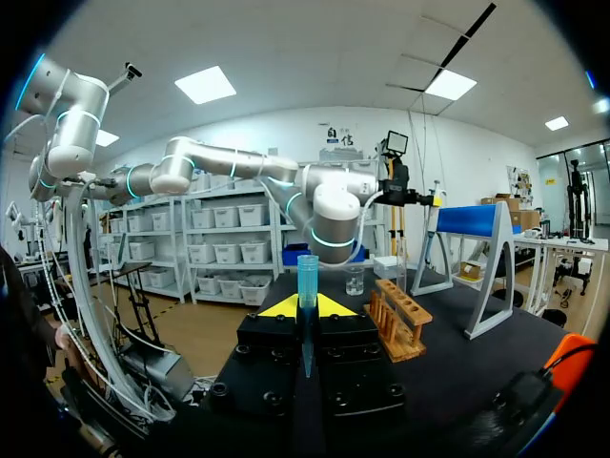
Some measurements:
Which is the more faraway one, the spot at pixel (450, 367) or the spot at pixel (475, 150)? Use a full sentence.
Of the spot at pixel (450, 367) and the spot at pixel (475, 150), the one with the larger depth is the spot at pixel (475, 150).
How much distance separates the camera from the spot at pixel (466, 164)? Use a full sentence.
Along the camera's viewing axis, the spot at pixel (466, 164) is 254 centimeters out.
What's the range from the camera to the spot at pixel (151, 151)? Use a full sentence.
The spot at pixel (151, 151) sits 269 centimeters from the camera.
